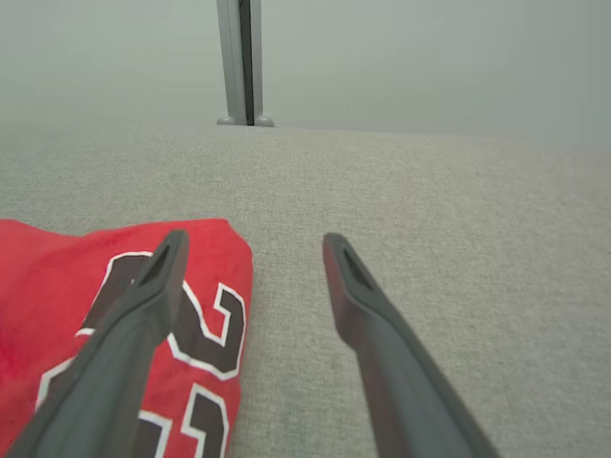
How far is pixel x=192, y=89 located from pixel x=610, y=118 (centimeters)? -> roughly 76.5 cm
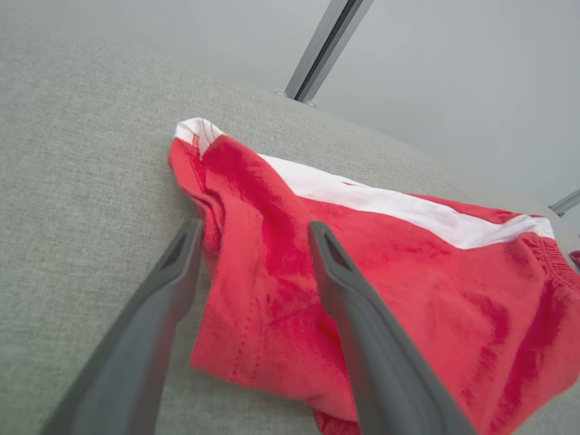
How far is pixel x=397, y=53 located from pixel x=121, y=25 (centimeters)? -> roughly 52.5 cm
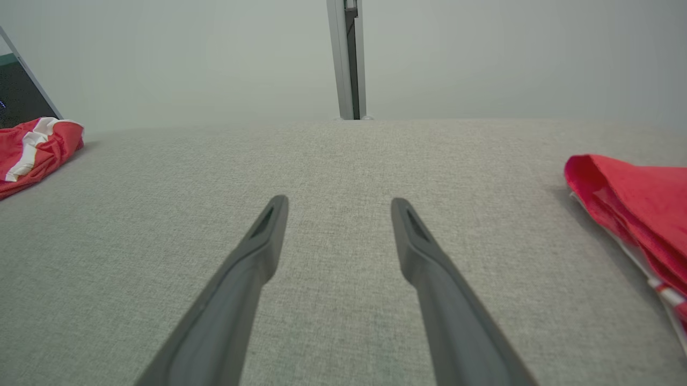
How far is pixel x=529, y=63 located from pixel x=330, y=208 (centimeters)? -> roughly 60.1 cm
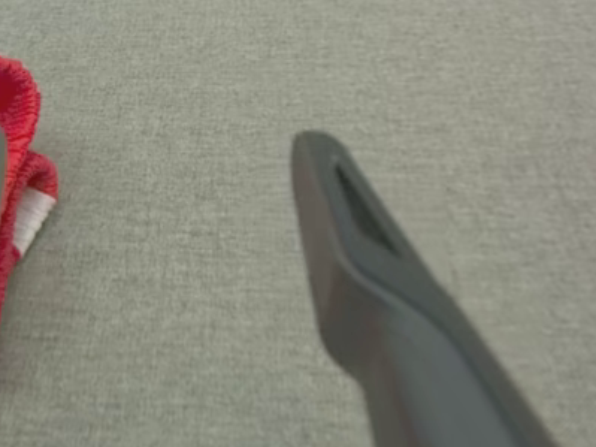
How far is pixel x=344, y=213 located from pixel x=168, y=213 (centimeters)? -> roughly 13.6 cm
